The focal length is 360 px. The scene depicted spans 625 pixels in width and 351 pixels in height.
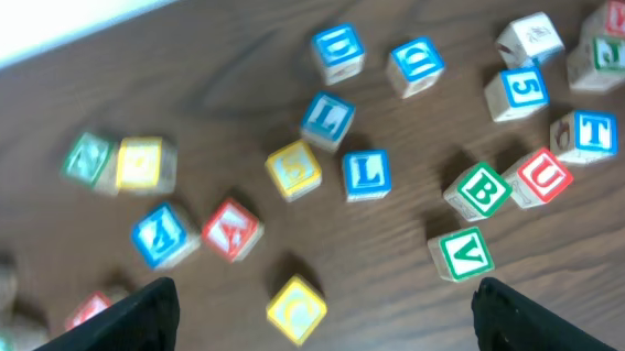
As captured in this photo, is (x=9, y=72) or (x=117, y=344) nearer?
(x=117, y=344)

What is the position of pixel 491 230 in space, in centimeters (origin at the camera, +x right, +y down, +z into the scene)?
(13.6, 4.2, 26.8)

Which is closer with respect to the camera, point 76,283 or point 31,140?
point 76,283

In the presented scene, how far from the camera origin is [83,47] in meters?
0.313

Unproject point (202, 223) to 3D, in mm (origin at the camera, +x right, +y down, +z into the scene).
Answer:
(-84, 37, 276)

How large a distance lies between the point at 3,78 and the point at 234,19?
0.662 feet

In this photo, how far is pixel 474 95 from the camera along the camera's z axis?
291 millimetres

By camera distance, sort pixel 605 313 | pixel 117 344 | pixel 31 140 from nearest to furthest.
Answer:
pixel 117 344, pixel 605 313, pixel 31 140

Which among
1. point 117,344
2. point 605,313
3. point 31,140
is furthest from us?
point 31,140

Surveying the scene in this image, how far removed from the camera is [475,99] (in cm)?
29.0

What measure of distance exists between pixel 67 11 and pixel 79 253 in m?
0.195

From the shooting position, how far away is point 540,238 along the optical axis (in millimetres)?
265

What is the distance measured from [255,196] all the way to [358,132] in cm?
9.6

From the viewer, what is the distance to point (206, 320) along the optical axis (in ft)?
0.857

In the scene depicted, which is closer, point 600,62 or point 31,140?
point 600,62

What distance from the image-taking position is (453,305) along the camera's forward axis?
25.7 cm

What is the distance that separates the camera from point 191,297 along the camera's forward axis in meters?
0.265

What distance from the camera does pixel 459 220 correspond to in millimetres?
270

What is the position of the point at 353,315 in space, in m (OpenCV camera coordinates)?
(0.030, 0.101, 0.259)

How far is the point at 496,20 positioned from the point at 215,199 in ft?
0.928

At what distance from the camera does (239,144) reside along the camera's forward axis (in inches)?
11.37

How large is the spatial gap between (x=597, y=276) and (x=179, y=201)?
32.1 cm

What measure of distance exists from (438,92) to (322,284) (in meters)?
0.179
